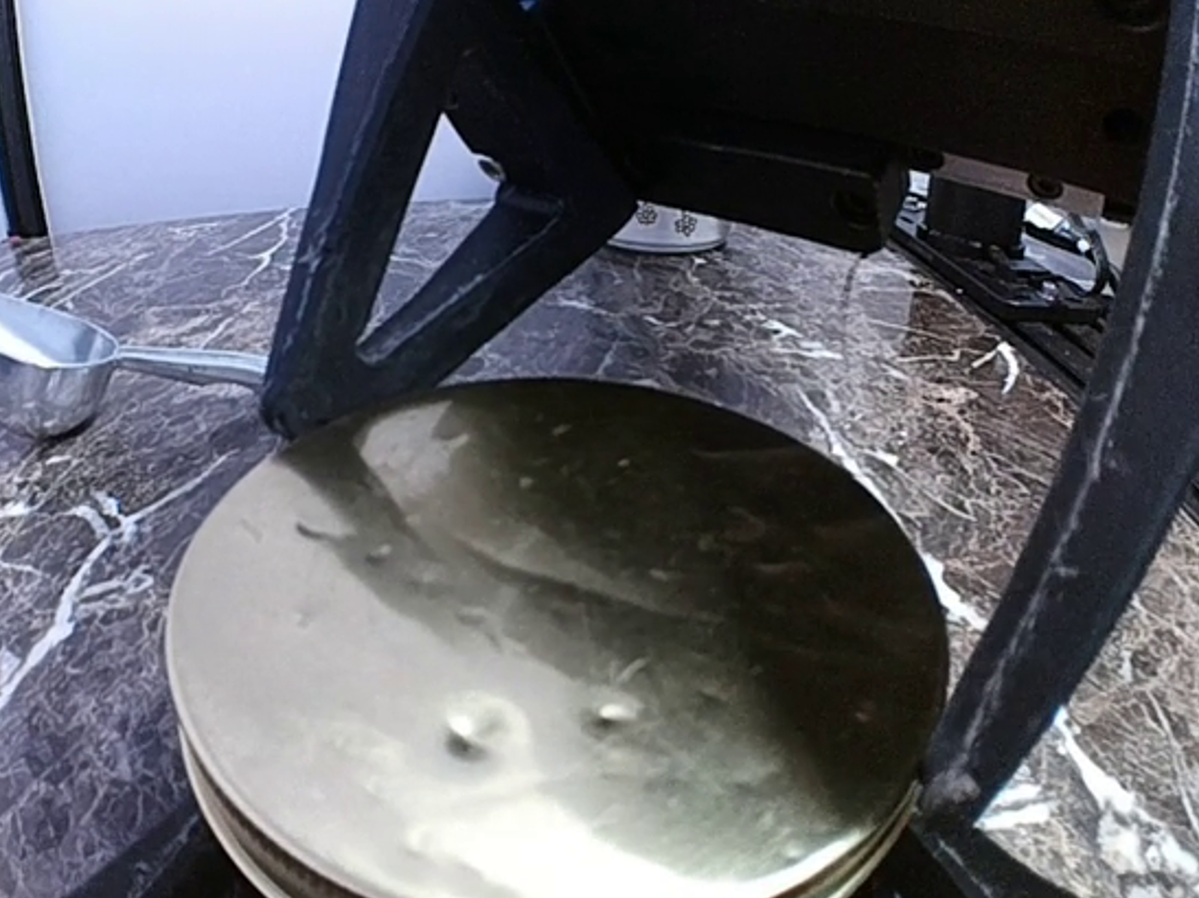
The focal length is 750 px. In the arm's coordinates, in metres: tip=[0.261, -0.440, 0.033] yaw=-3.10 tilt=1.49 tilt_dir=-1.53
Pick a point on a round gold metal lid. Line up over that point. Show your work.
Round gold metal lid: at (542, 655)
Spot straight below the gripper: (553, 811)
Offset right in the image ≈ 0.000 m
Offset up in the image ≈ -0.008 m (measured in the arm's xy plane; from this camera angle, the point appears above the landing spot)
Image right, in the arm's axes = (cos(yaw), sin(yaw)) = (cos(-3.10), sin(-3.10)) = (-0.999, -0.042)
Image up, in the arm's axes = (-sin(yaw), cos(yaw)) = (0.042, -0.999)
Move = offset right × image right + offset up × image up = 0.000 × (-0.999, -0.042) + (-0.008) × (0.042, -0.999) = (0.000, 0.008) m
New position = tip + move = (0.261, -0.440) + (0.000, 0.008) = (0.261, -0.432) m
Length of the move = √(0.000² + 0.008²) = 0.008 m
Already lined up (within 0.02 m)? 0.008 < 0.02, so yes
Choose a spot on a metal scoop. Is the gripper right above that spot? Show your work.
Metal scoop: at (25, 364)
Spot straight below the gripper: (553, 811)
Offset right in the image ≈ -0.169 m
Offset up in the image ≈ 0.132 m
Image right, in the arm's axes = (cos(yaw), sin(yaw)) = (cos(-3.10), sin(-3.10)) = (-0.999, -0.042)
Image up, in the arm's axes = (-sin(yaw), cos(yaw)) = (0.042, -0.999)
Move = offset right × image right + offset up × image up = -0.169 × (-0.999, -0.042) + 0.132 × (0.042, -0.999) = (0.174, -0.125) m
New position = tip + move = (0.261, -0.440) + (0.174, -0.125) = (0.435, -0.565) m
Length of the move = √(0.174² + (-0.125)²) = 0.214 m
Lined up (within 0.02 m)? 0.214 ≥ 0.02, so no
